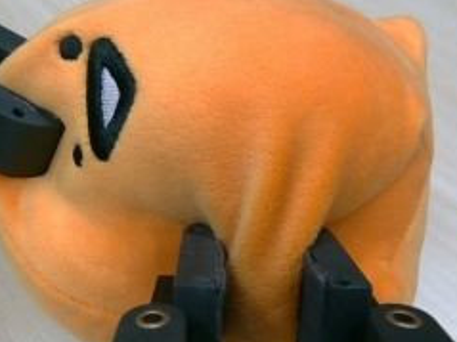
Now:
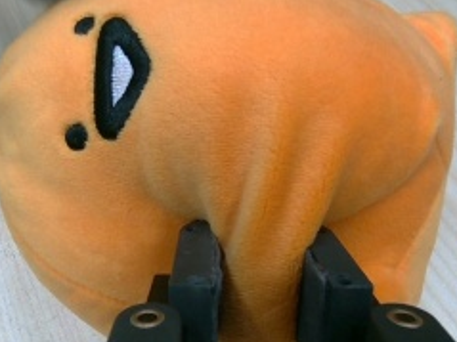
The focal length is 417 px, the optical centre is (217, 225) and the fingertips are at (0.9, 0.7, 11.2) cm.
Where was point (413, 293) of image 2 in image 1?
[409, 292]
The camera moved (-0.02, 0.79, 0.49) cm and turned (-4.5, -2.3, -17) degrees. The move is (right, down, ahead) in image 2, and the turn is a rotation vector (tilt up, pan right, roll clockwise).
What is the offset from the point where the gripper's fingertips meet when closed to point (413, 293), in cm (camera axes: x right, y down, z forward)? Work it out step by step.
Match in image 1: (409, 292)
Lens distortion: small
Without the rotation = (409, 292) rotated by (4.5, 2.3, 17) degrees = (403, 316)
Shift in y = 316 − 293 = 23 px
Pixels from centre = 316 − 225 = 91 px
Depth = (focal length × move down − pixels from centre × move ahead) / shift = (417 × 0.79 − 91 × 0.49) / 23 = (329.43 − 44.59) / 23 = 284.84 / 23 = 12.4 cm
Right of the camera = (x − centre x) × depth / focal length = (413 − 217) × 12.4 / 417 = 5.8 cm
Down from the camera = (y − centre y) × depth / focal length = (293 − 225) × 12.4 / 417 = 2.0 cm
From the fingertips = (right, down, depth) − fingertips = (5.8, 2.0, 12.4) − (0.9, 0.7, 11.2) = (4.9, 1.3, 1.2) cm
Between the fingers? maybe
